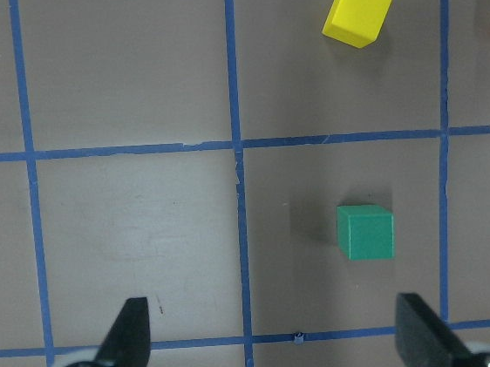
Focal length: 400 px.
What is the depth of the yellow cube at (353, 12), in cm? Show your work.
Actual span: about 5.4 cm
Edge pixels: (333, 4), (382, 24)
Apparent span = sqrt((382 - 333)^2 + (24 - 4)^2) = 53 px
Depth = focal length * actual span / apparent span = 400 * 5.4 / 53 = 40.8 cm
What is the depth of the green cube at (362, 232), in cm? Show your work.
Actual span: about 6.1 cm
Edge pixels: (337, 232), (393, 232)
Apparent span = 393 - 337 = 56 px
Depth = focal length * actual span / apparent span = 400 * 6.1 / 56 = 43.6 cm
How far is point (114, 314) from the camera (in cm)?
48.7
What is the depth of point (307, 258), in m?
0.48
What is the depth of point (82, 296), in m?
0.48
